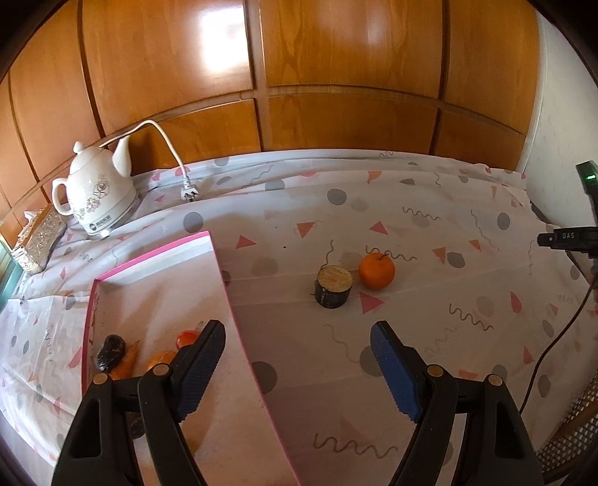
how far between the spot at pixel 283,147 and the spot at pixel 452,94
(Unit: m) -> 0.411 m
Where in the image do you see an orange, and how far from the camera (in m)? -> 376,270, 0.221 m
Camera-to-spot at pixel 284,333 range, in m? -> 0.207 m
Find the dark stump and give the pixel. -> 333,286
